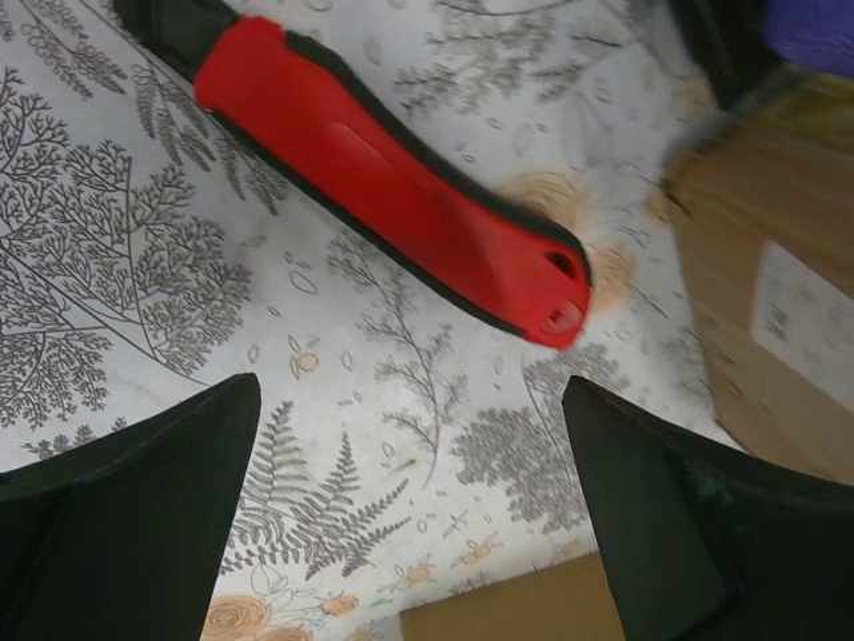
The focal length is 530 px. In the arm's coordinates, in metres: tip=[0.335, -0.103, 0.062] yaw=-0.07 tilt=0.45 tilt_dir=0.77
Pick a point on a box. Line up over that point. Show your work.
Box: at (761, 203)
Going straight down, the gripper lands at: (374, 313)
Gap right in the image ≈ 0.105 m
Gap up in the image ≈ 0.045 m
Image right, in the arm's axes = (cos(yaw), sin(yaw)) = (cos(-0.07), sin(-0.07)) = (0.998, -0.070)
Image up, in the arm's axes = (-sin(yaw), cos(yaw)) = (0.070, 0.998)
Move = gap right × image right + gap up × image up = 0.105 × (0.998, -0.070) + 0.045 × (0.070, 0.998) = (0.108, 0.038) m
Target = tip + move = (0.335, -0.103) + (0.108, 0.038) = (0.443, -0.065) m
Distance to move = √(0.108² + 0.038²) = 0.114 m
Already lined up (within 0.02 m)? 0.114 ≥ 0.02, so no
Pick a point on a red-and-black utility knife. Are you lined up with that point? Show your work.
Red-and-black utility knife: at (283, 92)
Going straight down, the gripper lands at: (374, 313)
Gap right in the image ≈ -0.024 m
Gap up in the image ≈ 0.075 m
Image right, in the arm's axes = (cos(yaw), sin(yaw)) = (cos(-0.07), sin(-0.07)) = (0.998, -0.070)
Image up, in the arm's axes = (-sin(yaw), cos(yaw)) = (0.070, 0.998)
Move = gap right × image right + gap up × image up = -0.024 × (0.998, -0.070) + 0.075 × (0.070, 0.998) = (-0.019, 0.077) m
Target = tip + move = (0.335, -0.103) + (-0.019, 0.077) = (0.316, -0.026) m
Distance to move = √((-0.019)² + 0.077²) = 0.079 m
Lined up (within 0.02 m)? 0.079 ≥ 0.02, so no
